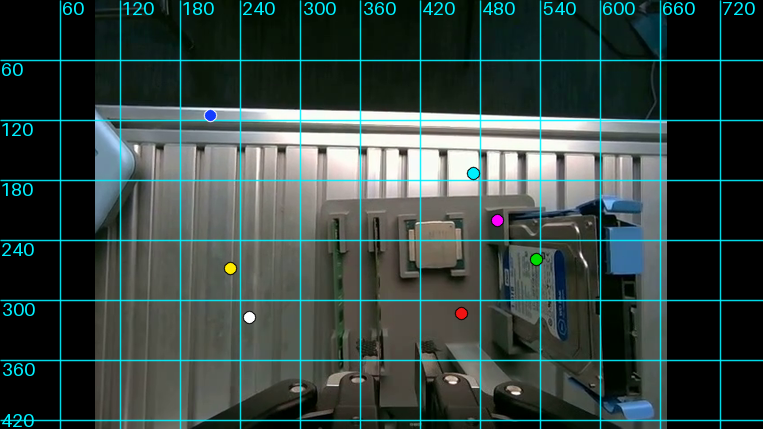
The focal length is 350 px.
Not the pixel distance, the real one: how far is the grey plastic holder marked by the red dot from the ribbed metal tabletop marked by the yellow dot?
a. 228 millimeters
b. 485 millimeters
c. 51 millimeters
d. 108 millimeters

a

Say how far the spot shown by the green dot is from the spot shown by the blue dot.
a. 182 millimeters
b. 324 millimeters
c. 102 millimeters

b

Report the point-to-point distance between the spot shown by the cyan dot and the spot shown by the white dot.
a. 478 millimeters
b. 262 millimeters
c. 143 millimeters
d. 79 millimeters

b

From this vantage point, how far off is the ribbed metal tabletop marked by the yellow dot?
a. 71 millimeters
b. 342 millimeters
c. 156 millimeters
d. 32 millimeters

b

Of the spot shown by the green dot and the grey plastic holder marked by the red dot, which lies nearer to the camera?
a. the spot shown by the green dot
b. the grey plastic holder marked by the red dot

a

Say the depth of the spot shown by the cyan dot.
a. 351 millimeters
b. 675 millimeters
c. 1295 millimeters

a

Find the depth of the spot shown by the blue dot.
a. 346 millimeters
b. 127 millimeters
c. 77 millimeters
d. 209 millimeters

a

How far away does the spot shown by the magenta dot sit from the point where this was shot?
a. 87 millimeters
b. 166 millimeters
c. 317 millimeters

c

